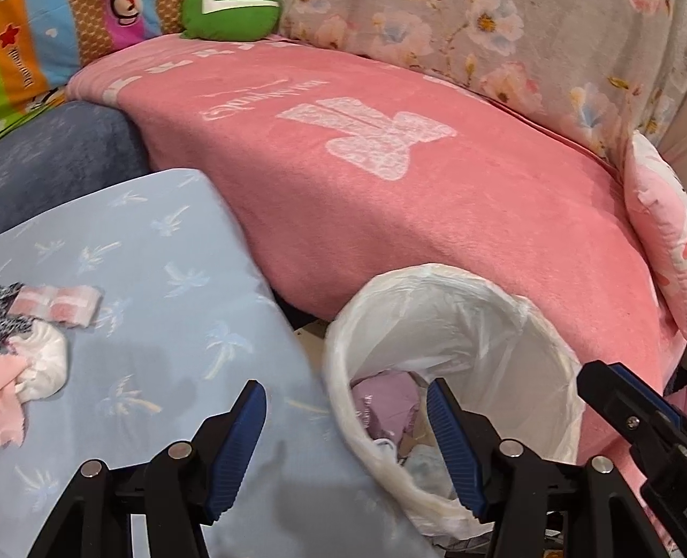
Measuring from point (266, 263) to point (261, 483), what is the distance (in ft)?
1.154

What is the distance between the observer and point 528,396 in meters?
0.314

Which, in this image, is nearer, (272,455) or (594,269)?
(272,455)

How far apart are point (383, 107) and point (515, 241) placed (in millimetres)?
350

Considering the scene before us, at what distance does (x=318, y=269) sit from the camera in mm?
438

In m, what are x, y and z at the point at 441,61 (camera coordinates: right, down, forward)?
(0.274, -0.625, 0.760)

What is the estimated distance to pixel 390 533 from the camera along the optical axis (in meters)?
0.173

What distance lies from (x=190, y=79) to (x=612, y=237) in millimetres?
846

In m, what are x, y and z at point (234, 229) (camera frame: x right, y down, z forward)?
(-0.120, -0.056, 0.348)

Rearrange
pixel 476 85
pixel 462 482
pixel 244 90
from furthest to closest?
pixel 476 85 > pixel 244 90 > pixel 462 482

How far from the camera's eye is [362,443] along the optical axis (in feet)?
0.650

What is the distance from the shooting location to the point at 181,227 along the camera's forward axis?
0.326 m

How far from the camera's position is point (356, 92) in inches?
22.66

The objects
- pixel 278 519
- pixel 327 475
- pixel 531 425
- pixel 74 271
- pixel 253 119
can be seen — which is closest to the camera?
pixel 278 519

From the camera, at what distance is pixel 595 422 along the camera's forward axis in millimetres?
307

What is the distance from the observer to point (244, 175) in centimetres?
42.5

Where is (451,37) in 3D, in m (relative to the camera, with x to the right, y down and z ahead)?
(0.289, -0.667, 0.685)

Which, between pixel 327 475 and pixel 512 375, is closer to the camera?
pixel 327 475

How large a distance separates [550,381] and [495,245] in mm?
161

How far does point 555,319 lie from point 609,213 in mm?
388

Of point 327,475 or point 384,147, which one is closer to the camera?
point 327,475

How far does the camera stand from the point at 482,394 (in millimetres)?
380

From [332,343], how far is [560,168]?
61.4 centimetres
